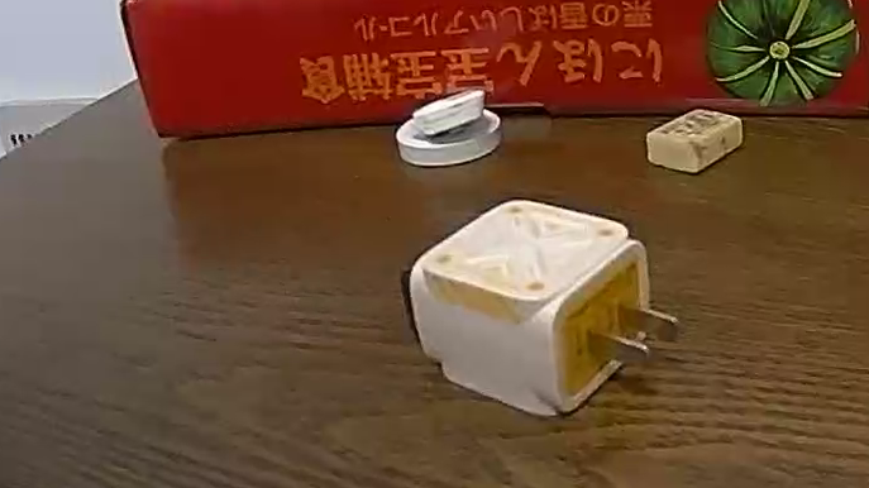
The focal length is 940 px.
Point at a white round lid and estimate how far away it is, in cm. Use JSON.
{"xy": [457, 143], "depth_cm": 34.4}
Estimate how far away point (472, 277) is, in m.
0.211
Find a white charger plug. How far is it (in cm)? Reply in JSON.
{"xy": [531, 321], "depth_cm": 20.3}
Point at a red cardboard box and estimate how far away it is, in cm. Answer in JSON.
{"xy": [506, 56], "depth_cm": 36.1}
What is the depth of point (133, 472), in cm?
21.7
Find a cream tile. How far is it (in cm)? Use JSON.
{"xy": [696, 140], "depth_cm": 31.8}
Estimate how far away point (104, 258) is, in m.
0.321
